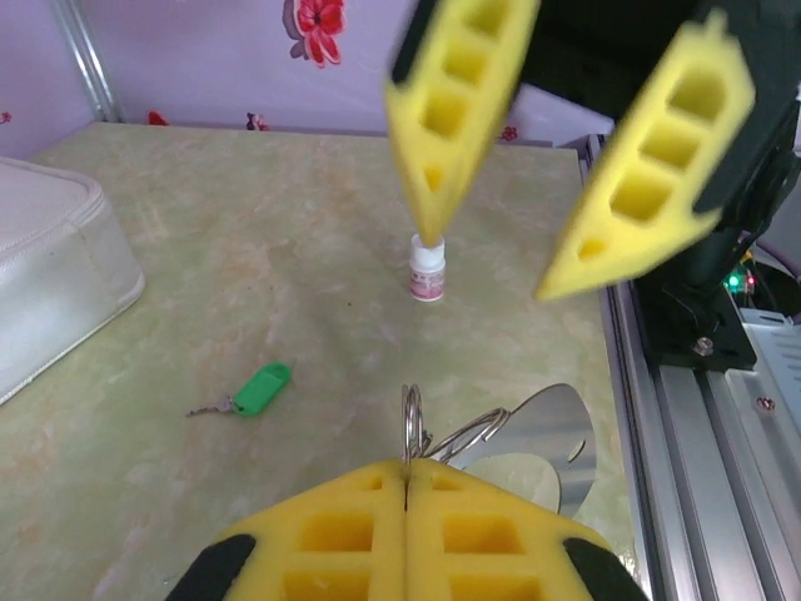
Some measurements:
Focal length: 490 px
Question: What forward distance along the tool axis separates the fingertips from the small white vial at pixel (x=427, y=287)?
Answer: Approx. 27.7 cm.

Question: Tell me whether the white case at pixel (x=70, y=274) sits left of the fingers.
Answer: yes

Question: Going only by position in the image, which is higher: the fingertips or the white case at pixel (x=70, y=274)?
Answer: In the image, the white case at pixel (x=70, y=274) appears higher than the fingertips.

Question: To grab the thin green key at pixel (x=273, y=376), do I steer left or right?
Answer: Left, no doubt.

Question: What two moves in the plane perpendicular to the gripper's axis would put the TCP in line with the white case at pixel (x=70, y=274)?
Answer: The sideways and vertical offset from the gripper's axis to the white case at pixel (x=70, y=274) is 23.9 cm to the left and 8.0 cm down.

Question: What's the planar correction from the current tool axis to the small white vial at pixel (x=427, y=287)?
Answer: Move the gripper 1.5 cm to the right and 10.9 cm down.

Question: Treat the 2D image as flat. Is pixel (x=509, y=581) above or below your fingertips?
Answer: Pixel (x=509, y=581) appears below the fingertips in the 2D image.

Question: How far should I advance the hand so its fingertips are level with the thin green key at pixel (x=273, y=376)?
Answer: 19.9 cm ahead.

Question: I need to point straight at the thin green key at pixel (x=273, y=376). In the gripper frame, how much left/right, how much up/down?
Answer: The sideways and vertical offset from the gripper's axis to the thin green key at pixel (x=273, y=376) is 9.2 cm to the left and 13.7 cm down.

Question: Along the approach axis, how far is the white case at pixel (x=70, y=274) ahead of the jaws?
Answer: About 23.6 cm along the axis.

